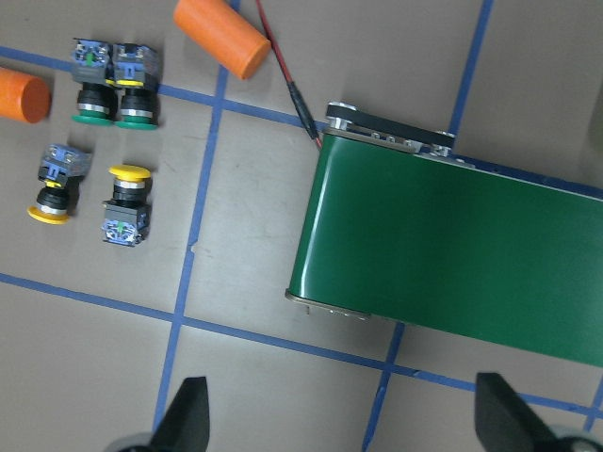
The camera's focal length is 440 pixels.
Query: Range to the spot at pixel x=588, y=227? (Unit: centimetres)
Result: 38.7 centimetres
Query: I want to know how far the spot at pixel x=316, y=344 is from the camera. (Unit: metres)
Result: 0.487 metres
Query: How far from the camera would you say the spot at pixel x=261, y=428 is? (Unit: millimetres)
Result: 507 millimetres
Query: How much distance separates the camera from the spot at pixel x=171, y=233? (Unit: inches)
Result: 18.5 inches
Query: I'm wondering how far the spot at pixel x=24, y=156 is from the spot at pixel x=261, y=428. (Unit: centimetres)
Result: 39.8 centimetres
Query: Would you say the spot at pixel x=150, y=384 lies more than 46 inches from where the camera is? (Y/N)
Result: N
